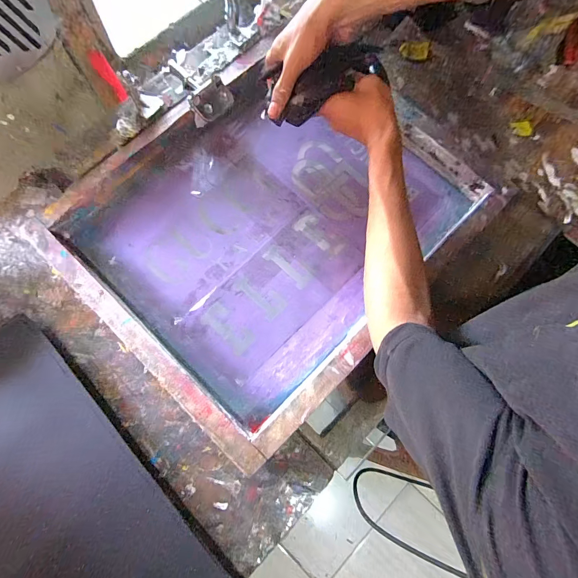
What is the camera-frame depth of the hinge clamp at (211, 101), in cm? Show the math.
Edges: (193, 119), (230, 90)
True span parallel to the image plane ≈ 7.2 cm
Span in the image = √((230 - 193)² + (119 - 90)²) = 47 px
Focal length ≈ 320 px
Distance from the camera = focal length × true span / span in the image = 320 × 7.2 / 47 = 49.0 cm
